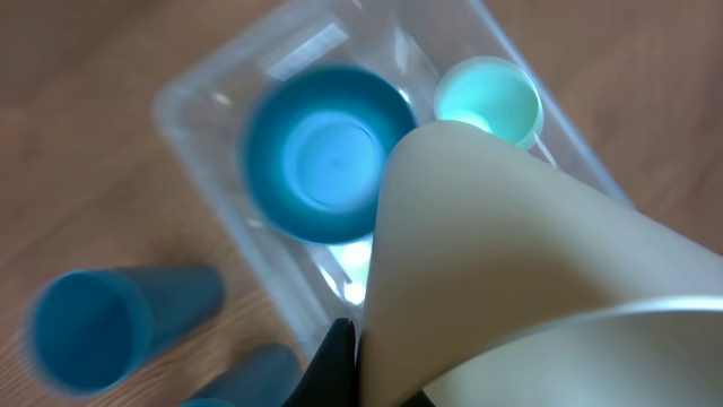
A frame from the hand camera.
Query: Depth estimate for pixel column 341, row 288, please.
Result: 42.4 cm
Query: Need depth of the round blue bowl at column 328, row 153 from the camera.
Result: 40.4 cm
Query: From this vantage point, how far off is pixel column 299, row 257?
Result: 43.1 cm
Query: depth of pixel column 132, row 244
Result: 44.4 cm
Query: From where this photo was taken, how far away is pixel column 658, row 156?
Result: 41.8 cm
Query: What's the z-distance of pixel column 236, row 259 from the camera?
Result: 43.6 cm
Query: Work out how far pixel column 682, row 131 is from the camera's viewpoint.
Result: 41.8 cm
Query: i need the depth for pixel column 22, row 83
Result: 45.0 cm
